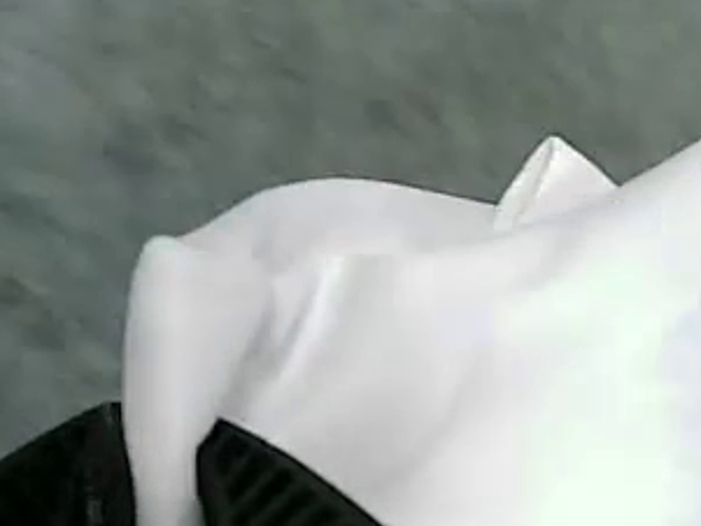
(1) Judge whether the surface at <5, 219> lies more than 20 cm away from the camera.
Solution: Yep
